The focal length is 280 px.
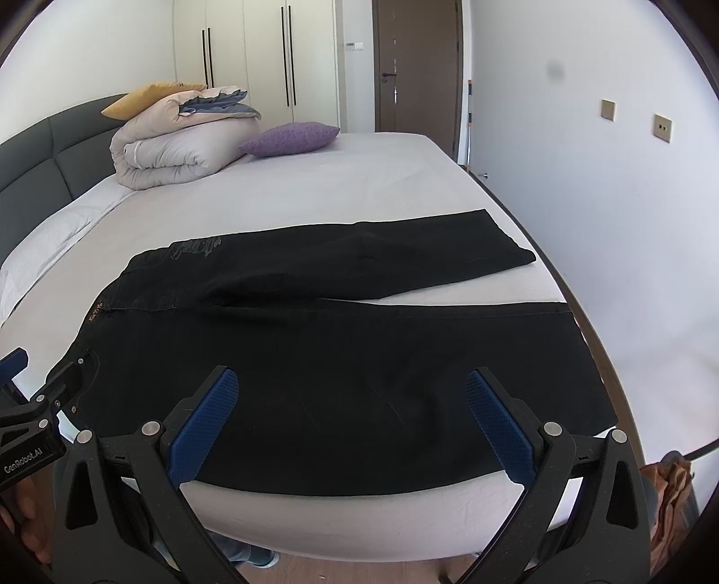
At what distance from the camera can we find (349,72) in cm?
232.8

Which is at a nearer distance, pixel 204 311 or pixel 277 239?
pixel 204 311

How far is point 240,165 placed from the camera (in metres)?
1.252

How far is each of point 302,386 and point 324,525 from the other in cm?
16.2

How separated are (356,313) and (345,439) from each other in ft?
0.600

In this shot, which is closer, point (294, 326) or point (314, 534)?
point (314, 534)

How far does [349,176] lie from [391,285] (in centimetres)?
67.6

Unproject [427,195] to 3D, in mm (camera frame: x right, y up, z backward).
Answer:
(192, 301, -799)

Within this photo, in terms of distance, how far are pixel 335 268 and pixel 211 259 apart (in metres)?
0.277

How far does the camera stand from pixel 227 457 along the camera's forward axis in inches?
9.34

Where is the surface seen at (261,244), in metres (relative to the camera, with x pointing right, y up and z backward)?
(-0.215, 0.107, -0.561)

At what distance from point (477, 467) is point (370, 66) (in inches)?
132.51

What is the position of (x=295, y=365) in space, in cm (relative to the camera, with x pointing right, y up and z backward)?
(-8.3, -8.5, -33.4)

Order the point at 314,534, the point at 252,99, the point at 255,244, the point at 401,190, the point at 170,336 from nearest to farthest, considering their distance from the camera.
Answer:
the point at 314,534 → the point at 170,336 → the point at 255,244 → the point at 401,190 → the point at 252,99

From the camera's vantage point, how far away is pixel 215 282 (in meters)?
0.447

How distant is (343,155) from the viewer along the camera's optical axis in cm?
126.1

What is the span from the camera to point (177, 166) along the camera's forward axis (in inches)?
43.20

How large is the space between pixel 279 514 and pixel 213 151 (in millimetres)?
1440

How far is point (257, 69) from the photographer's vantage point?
191.3 cm

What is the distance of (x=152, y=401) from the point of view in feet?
0.913

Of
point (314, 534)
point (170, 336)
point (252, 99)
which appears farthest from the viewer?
point (252, 99)

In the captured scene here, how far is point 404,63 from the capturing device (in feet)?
7.463

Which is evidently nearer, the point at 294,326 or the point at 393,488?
the point at 393,488
